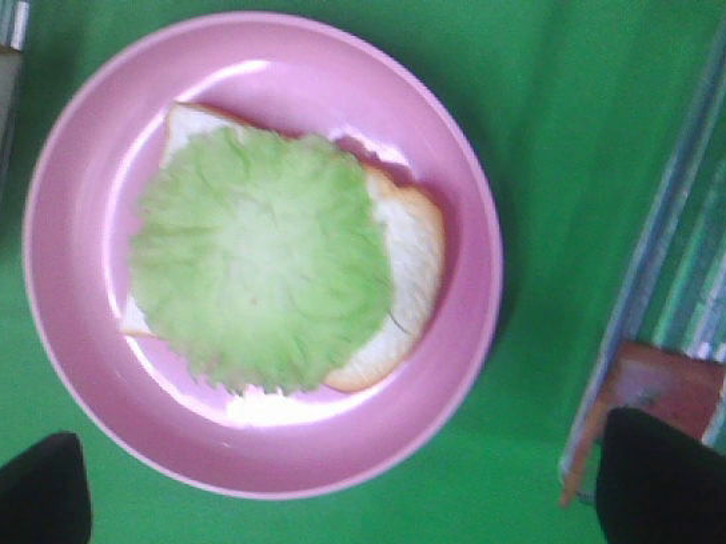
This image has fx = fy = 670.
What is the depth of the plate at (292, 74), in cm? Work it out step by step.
Real size ≈ 20.4 cm
Edge pixels: (24, 255), (501, 255)
Size in pixels = 501 - 24 = 477 px
Distance from the camera = focal length × real size / size in pixels = 670 × 20.4 / 477 = 28.7 cm
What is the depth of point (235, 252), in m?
0.280
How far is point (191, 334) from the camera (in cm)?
29.1
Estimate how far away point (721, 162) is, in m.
0.259
